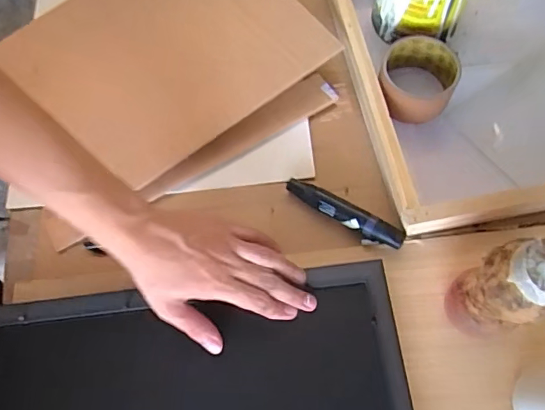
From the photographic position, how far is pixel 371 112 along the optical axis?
0.517 meters

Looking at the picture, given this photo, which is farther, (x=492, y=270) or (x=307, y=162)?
(x=307, y=162)

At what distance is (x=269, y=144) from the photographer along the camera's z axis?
536 millimetres

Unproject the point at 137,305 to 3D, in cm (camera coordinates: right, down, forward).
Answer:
(-12.8, 9.5, 44.9)

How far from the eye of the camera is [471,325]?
1.320 ft

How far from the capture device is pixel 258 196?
1.708 ft

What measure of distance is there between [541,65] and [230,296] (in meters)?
0.464

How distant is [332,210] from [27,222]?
33.7cm

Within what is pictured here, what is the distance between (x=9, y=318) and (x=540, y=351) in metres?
0.501

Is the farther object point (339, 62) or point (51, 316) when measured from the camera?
point (339, 62)

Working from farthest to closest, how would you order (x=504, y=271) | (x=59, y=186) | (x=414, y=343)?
(x=414, y=343) > (x=59, y=186) > (x=504, y=271)

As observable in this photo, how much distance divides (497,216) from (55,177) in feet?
1.341

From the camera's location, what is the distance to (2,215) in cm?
139.6

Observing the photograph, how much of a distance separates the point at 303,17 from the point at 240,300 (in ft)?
1.118

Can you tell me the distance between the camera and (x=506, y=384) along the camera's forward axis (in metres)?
0.423

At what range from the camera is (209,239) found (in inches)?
16.51

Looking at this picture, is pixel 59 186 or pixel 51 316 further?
pixel 51 316

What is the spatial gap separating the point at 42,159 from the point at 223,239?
160mm

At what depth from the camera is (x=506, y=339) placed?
43.8cm

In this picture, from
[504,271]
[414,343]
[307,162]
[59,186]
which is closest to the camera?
[504,271]

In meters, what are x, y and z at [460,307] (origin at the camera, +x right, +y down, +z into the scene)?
(0.164, 0.089, 0.411)

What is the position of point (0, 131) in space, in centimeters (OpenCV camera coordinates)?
(-20.2, -5.5, 35.0)

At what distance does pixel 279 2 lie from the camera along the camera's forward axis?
0.569 meters
